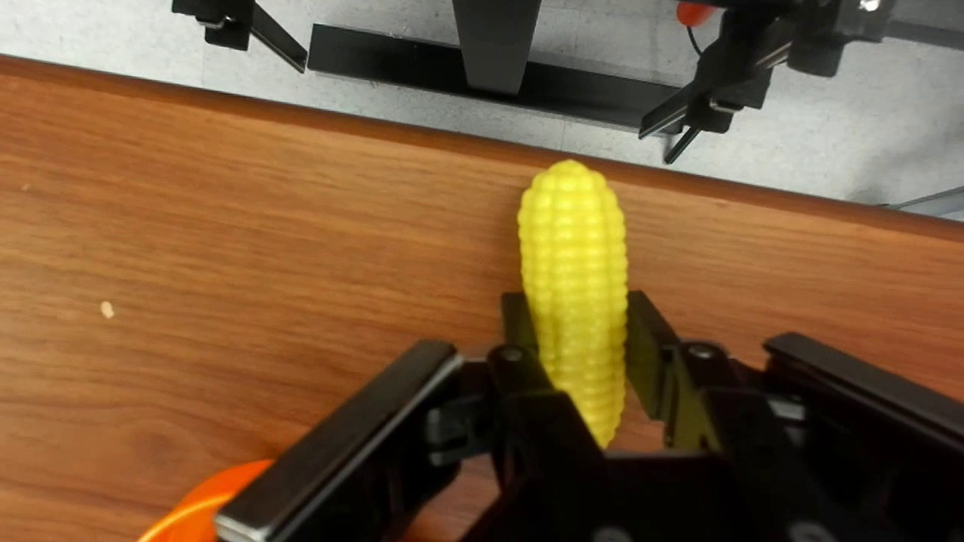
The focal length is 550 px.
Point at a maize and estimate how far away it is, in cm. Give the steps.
Position in the image: (570, 215)
Endpoints: (529, 307), (626, 301)
Apparent span = √((626 − 529)² + (307 − 301)²) = 97 px
Physical span ≈ 2.7 cm
Distance = focal length × physical span ÷ apparent span = 550 × 2.7 ÷ 97 = 15.3 cm
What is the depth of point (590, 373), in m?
0.153
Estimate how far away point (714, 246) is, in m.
0.183
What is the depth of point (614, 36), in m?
0.909
